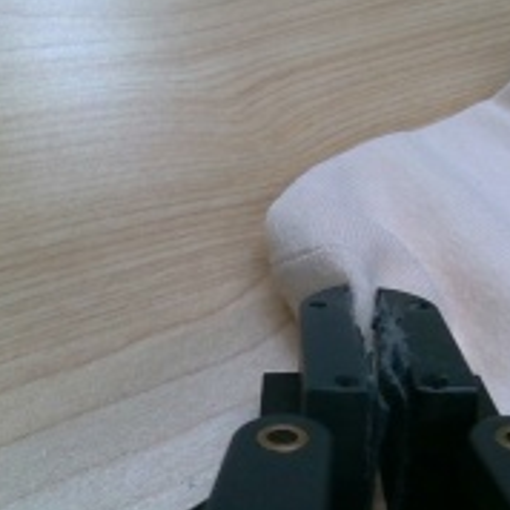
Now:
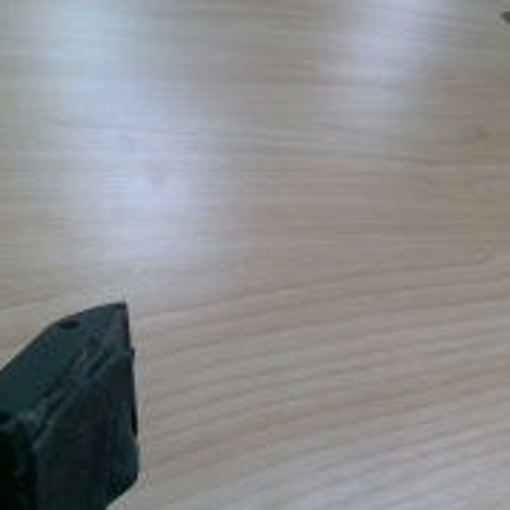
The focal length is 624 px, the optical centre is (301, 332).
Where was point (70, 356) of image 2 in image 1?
on the gripper
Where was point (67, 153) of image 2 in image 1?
out of view
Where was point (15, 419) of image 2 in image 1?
on the gripper
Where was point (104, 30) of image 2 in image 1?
out of view
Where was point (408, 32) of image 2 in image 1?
out of view
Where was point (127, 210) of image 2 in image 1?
out of view
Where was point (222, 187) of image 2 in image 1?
out of view
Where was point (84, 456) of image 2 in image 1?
on the gripper
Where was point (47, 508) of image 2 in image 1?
on the gripper
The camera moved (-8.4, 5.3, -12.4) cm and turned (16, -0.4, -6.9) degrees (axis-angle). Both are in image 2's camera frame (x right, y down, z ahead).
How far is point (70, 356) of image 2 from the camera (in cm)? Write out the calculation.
In image 1: it moves with the camera, so can't triangulate
Estimated depth ≈ 7.8 cm
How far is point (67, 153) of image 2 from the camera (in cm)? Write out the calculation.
In image 1: out of view, so can't triangulate
Estimated depth ≈ 21.9 cm
